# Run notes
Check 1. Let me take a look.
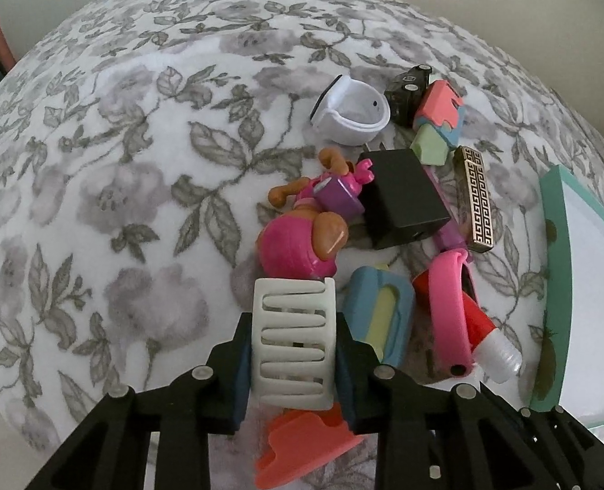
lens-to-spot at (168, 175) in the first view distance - 16 cm
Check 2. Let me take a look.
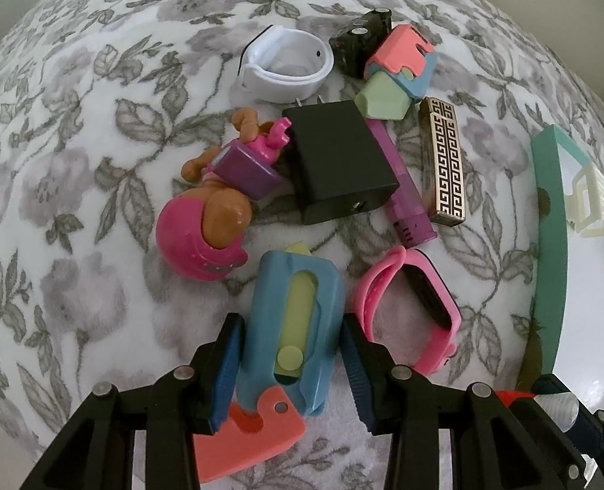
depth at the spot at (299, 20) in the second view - 17 cm
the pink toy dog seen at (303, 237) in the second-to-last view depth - 12 cm
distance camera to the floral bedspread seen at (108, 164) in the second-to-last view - 16 cm
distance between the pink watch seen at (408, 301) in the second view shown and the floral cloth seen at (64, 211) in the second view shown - 21 cm
